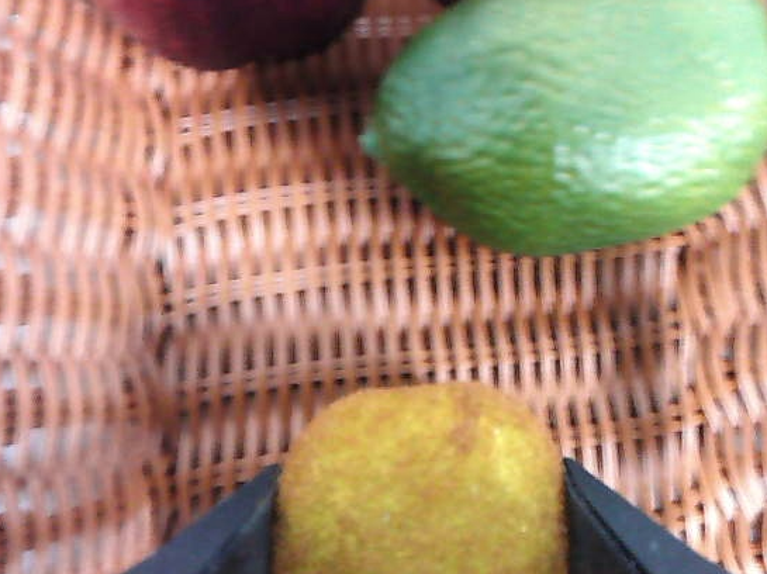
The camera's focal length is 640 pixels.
gripper tip distance to the basket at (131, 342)	7.5 centimetres
gap fingertips the dark red fruit at (228, 16)	9.9 centimetres
the green lime-like fruit at (581, 117) left/right of gripper	right
the green lime-like fruit at (581, 117) above/below tool axis (wrist cam)	up: 6.6 centimetres
the golden oval fruit fingertip range	2.8 centimetres
